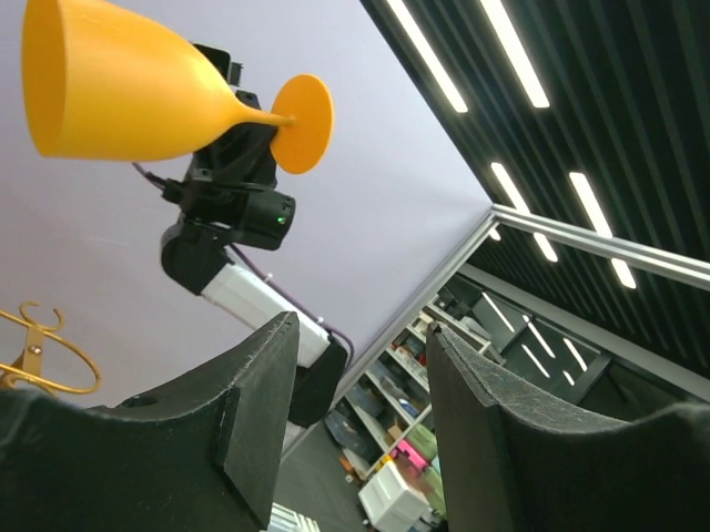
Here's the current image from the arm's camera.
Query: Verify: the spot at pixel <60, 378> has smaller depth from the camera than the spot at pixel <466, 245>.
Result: Yes.
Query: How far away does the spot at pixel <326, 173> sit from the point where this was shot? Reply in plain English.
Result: 0.85 meters or so.
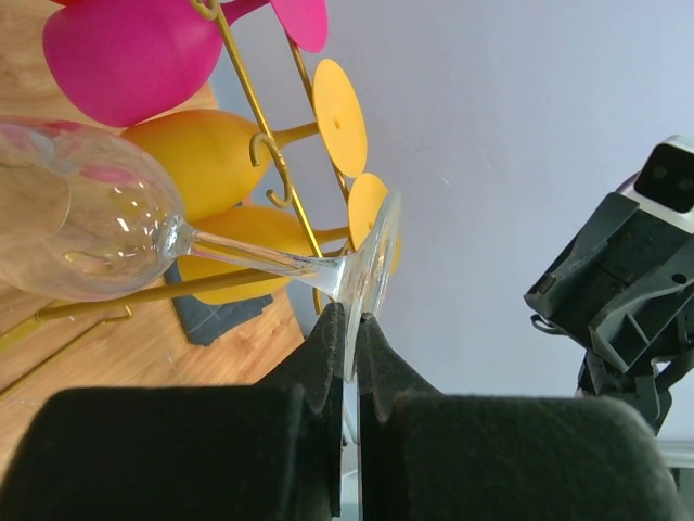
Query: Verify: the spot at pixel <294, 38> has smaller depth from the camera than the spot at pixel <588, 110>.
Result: Yes.
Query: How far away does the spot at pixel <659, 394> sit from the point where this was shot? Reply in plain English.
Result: 0.35 meters or so.
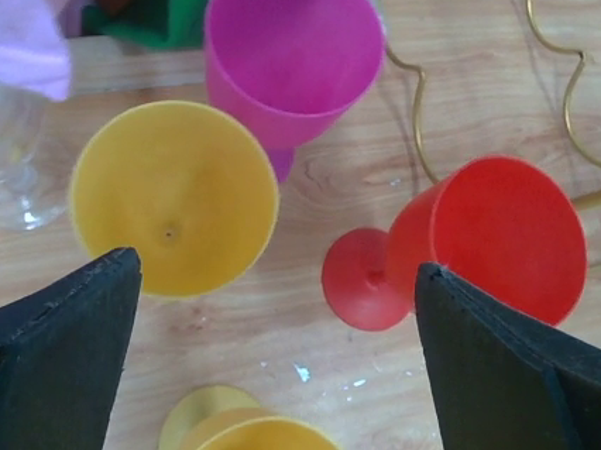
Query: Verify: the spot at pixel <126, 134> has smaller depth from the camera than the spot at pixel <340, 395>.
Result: Yes.
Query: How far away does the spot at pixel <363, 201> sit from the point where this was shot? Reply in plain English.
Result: 0.42 meters or so.
